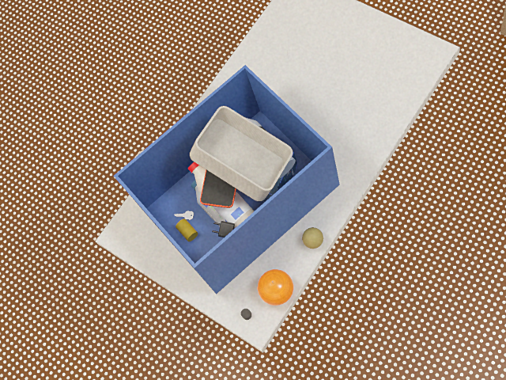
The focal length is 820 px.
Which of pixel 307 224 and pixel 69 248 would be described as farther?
pixel 69 248

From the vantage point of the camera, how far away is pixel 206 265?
1.790 m

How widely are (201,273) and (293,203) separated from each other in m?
0.269

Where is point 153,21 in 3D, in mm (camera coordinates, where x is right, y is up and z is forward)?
(-397, 672, 3284)

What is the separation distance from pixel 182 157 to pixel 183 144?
51 millimetres

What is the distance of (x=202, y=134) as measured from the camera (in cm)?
179.3

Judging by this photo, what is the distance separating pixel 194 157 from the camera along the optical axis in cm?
180.5

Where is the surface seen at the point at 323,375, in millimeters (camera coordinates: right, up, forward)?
(228, -598, 2649)

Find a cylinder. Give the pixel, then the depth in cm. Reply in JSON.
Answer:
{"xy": [186, 229], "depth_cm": 199.1}

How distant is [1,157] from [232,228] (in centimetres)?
159.5

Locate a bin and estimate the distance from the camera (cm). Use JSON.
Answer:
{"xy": [241, 153], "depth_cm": 186.0}

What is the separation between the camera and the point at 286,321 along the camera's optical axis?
273.6 cm

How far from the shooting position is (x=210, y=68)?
315.6 centimetres

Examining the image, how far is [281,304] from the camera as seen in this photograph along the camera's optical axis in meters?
1.882

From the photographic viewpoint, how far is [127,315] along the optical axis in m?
2.841

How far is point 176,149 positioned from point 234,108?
0.586 feet

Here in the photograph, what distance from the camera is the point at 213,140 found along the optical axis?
1854 mm

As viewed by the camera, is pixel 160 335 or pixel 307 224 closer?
pixel 307 224

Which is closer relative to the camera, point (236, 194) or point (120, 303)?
point (236, 194)
